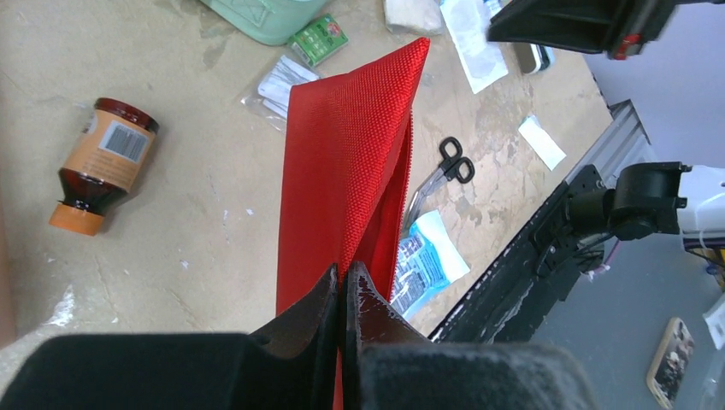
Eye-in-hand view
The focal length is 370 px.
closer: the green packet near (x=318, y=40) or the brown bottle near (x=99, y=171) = brown bottle
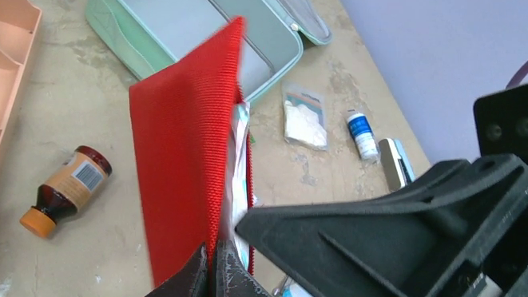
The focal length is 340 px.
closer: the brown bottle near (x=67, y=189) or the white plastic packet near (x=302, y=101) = brown bottle
